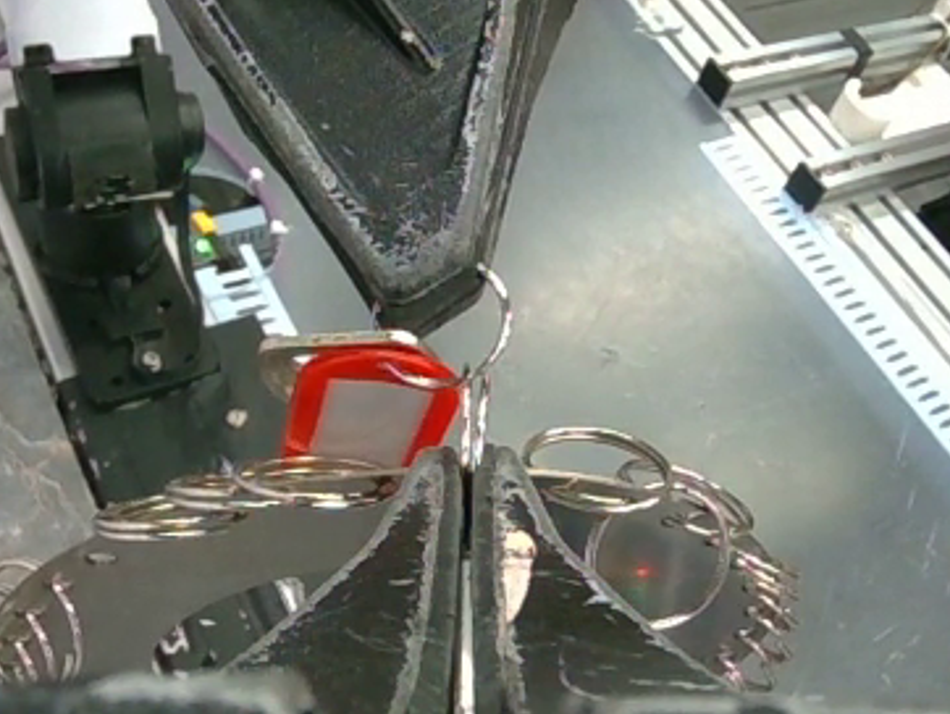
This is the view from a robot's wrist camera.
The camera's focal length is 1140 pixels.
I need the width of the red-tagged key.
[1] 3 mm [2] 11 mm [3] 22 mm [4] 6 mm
[3] 22 mm
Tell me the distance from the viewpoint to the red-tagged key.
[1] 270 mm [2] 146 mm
[2] 146 mm
